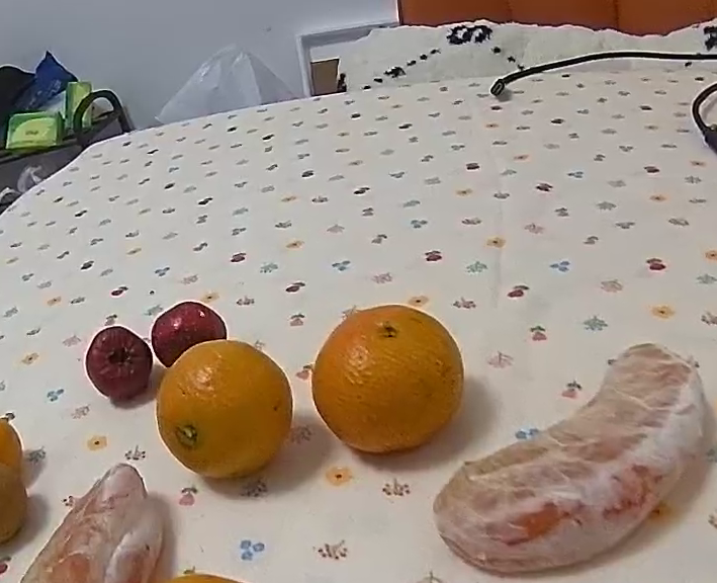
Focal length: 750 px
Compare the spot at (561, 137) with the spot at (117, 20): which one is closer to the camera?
the spot at (561, 137)

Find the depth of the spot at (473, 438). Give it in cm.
approximately 21 cm

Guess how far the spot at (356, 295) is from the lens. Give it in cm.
approximately 29 cm

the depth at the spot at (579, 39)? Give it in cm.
approximately 73 cm

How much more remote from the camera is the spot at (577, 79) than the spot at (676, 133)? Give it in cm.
approximately 9 cm

